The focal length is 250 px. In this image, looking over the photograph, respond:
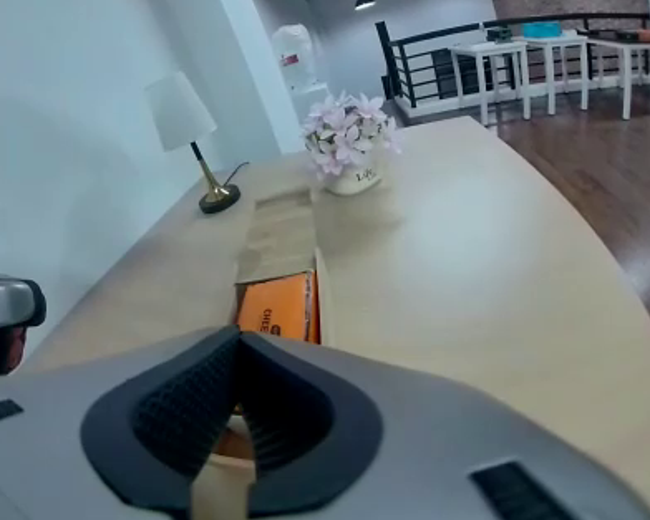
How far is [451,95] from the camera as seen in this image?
2.64m

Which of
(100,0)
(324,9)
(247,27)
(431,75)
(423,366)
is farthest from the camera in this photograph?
(324,9)

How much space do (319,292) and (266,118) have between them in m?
1.05

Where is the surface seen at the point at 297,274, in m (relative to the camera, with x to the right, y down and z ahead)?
(-0.031, 0.017, 0.301)

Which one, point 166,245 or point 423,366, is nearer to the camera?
point 423,366

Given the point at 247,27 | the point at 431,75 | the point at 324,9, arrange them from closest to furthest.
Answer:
1. the point at 247,27
2. the point at 431,75
3. the point at 324,9

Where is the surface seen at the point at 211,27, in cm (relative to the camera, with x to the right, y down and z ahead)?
(-42.9, -101.1, 71.4)

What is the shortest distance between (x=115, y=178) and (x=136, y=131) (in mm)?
193

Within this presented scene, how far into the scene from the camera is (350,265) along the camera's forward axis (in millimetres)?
398

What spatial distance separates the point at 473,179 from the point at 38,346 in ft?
3.29

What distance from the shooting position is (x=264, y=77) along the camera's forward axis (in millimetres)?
1009

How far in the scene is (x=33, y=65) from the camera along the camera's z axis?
211mm

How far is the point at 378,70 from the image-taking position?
4079mm

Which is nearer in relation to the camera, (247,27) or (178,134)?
(178,134)

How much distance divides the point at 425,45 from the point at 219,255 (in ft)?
14.83

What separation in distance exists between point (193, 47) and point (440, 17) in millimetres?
5048

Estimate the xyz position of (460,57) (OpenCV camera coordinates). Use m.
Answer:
(1.731, -2.143, 2.301)

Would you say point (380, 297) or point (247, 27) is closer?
point (380, 297)

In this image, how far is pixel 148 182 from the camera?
0.65m

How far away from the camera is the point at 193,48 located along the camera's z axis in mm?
771

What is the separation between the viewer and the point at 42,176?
1.040 ft

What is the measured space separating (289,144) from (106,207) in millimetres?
985

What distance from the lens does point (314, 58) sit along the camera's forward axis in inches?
54.87
